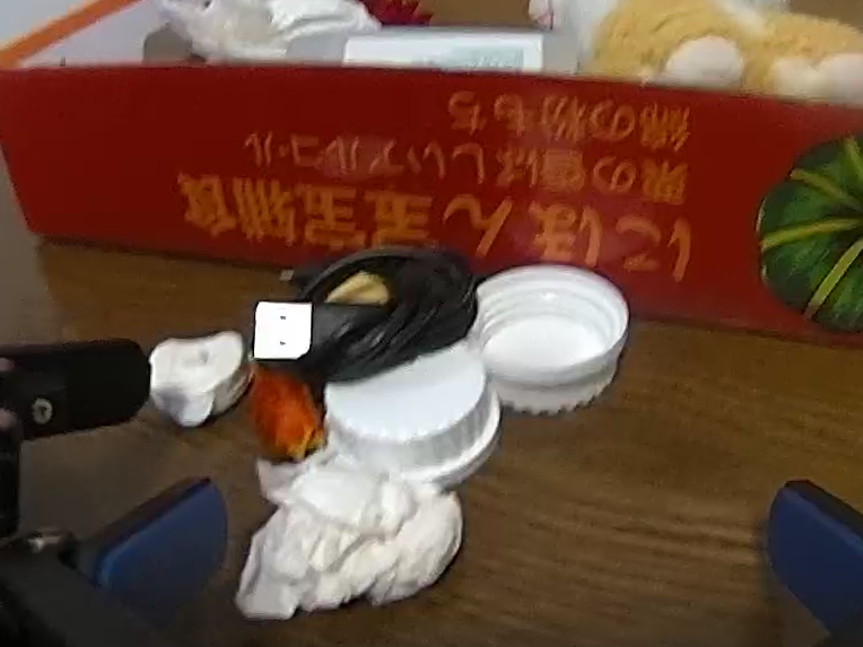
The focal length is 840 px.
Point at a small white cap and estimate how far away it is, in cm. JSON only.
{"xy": [552, 325], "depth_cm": 20.6}
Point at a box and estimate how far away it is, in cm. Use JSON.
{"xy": [828, 223], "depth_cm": 19.7}
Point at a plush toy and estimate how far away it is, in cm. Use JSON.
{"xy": [641, 14], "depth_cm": 24.5}
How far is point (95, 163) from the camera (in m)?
0.255
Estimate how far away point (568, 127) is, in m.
0.202
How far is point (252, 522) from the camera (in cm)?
17.8
